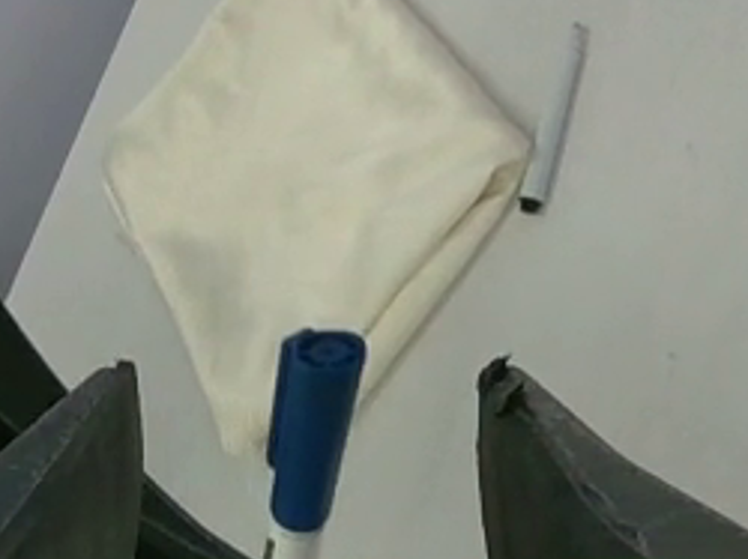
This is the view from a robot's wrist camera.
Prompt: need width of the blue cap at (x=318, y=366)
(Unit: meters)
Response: 0.012 meters

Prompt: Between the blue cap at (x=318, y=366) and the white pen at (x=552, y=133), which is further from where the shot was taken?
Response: the white pen

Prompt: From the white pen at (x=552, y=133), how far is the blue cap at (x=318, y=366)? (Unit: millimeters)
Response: 327 millimeters

